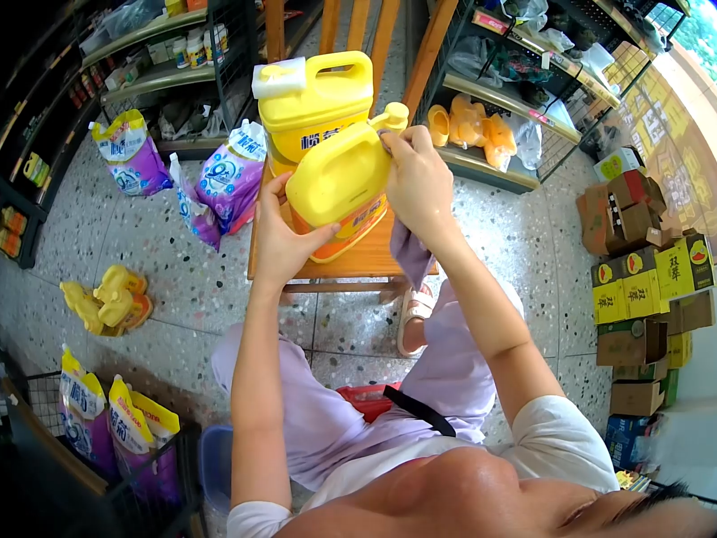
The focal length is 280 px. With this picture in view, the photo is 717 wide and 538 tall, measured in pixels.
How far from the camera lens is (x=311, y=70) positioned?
12.30 inches

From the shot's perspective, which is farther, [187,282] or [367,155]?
[187,282]

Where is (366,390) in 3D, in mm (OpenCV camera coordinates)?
(20, 392, 831)

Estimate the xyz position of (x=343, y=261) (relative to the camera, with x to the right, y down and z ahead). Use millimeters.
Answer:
(-27, -13, 503)

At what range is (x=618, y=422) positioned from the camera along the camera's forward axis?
2.832ft

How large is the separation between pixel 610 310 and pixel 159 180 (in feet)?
7.222

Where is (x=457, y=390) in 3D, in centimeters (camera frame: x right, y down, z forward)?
(19.0, 23.7, 47.5)

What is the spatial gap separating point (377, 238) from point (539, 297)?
0.947 meters

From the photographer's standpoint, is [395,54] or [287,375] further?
[395,54]

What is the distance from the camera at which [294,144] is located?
1.295 ft

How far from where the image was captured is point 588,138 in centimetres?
129.9

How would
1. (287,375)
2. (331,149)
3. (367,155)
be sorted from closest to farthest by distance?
(331,149)
(367,155)
(287,375)

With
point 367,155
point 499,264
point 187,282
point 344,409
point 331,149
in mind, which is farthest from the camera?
point 499,264

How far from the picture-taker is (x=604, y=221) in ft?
3.287

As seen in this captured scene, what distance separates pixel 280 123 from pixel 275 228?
16.7cm

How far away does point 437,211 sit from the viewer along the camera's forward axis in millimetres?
283

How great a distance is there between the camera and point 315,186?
0.286m

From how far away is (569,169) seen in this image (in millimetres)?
1364

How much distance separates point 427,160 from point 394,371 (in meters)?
0.759

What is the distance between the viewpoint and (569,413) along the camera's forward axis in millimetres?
180

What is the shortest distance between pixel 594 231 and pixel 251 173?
5.404 ft

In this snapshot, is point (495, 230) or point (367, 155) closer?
point (367, 155)

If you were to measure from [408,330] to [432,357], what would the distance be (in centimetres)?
28.6
